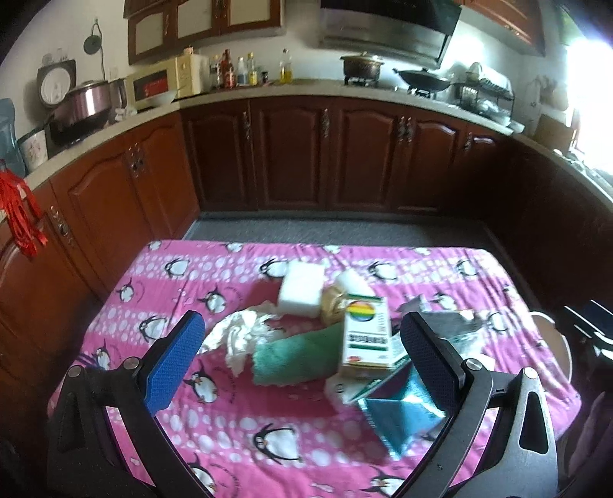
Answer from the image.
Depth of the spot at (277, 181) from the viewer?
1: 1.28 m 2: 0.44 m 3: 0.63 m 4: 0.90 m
1

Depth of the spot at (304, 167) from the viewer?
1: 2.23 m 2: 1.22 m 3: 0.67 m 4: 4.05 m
2

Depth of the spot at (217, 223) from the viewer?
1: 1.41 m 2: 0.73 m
1

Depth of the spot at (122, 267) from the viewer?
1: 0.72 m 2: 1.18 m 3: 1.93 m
1

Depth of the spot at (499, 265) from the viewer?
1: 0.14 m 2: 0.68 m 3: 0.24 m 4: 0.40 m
4

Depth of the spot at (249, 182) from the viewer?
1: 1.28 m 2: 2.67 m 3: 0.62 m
1

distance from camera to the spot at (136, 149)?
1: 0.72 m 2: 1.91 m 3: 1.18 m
1

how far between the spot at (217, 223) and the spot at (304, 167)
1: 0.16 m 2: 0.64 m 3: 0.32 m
2

